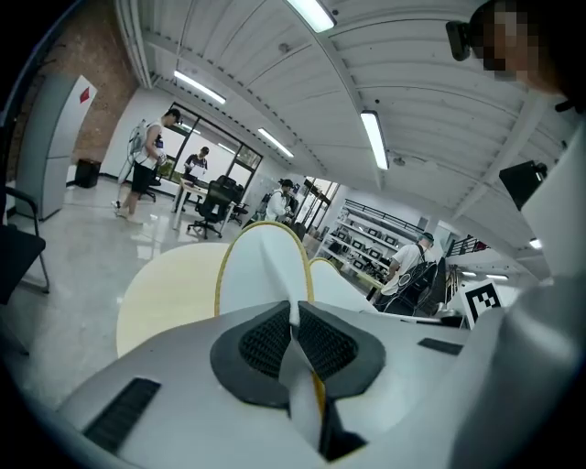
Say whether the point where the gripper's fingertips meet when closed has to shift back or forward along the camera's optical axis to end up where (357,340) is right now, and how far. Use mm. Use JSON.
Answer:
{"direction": "back", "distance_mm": 37}

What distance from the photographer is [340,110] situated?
1.710 meters

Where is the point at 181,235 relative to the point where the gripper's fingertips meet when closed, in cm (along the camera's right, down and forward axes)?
(-182.8, -1.9, 177.0)

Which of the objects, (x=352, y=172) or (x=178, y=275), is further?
(x=352, y=172)

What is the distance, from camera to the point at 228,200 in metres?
2.265

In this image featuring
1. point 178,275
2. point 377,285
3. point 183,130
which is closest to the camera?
point 178,275

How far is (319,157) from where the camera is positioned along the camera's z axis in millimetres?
3768

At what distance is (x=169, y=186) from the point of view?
3.123 metres

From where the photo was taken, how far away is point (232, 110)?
9.238 ft

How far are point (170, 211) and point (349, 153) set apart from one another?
166.39 inches

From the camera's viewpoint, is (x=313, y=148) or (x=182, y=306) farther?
(x=313, y=148)

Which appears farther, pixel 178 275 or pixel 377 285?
pixel 377 285

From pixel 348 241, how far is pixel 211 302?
346.1 cm

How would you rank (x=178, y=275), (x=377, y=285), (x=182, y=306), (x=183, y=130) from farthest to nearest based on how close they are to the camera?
(x=183, y=130) > (x=377, y=285) > (x=178, y=275) > (x=182, y=306)

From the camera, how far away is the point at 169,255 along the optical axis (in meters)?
0.414

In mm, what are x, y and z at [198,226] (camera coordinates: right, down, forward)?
(-1856, -136, 2361)

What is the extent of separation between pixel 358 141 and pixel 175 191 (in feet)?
16.126

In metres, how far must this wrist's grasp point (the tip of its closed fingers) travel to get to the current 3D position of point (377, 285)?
2.236

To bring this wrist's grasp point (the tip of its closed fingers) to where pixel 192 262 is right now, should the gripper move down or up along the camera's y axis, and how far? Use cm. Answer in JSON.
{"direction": "down", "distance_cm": 5.8}

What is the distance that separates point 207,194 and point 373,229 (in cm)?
342.6

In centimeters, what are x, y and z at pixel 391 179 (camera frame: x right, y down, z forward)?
(235.2, -130.8, 284.4)

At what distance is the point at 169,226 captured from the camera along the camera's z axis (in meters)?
1.889

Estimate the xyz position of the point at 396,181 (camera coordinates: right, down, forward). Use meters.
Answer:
(2.463, -1.252, 2.779)

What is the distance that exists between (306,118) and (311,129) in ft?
1.106

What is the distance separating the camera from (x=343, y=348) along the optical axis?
2.83 inches

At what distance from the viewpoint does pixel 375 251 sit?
9.370 ft

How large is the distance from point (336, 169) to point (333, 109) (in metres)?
2.357
